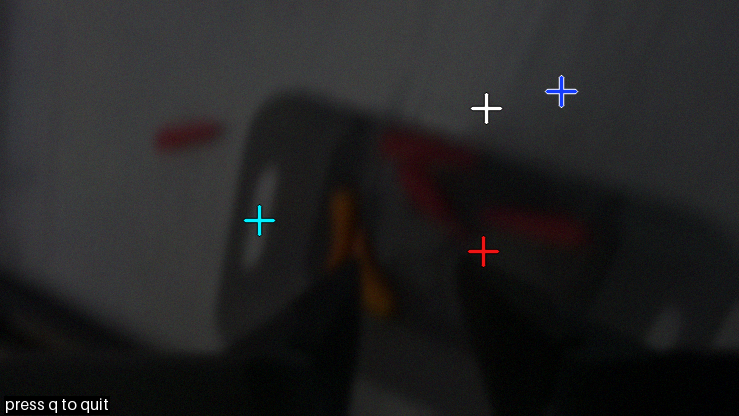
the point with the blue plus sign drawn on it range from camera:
0.197 meters
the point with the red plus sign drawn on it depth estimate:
0.223 meters
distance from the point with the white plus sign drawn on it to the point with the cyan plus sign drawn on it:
0.166 meters
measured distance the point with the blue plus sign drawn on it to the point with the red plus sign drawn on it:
0.097 meters
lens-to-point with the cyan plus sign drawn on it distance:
0.263 meters
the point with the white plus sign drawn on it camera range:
0.209 meters
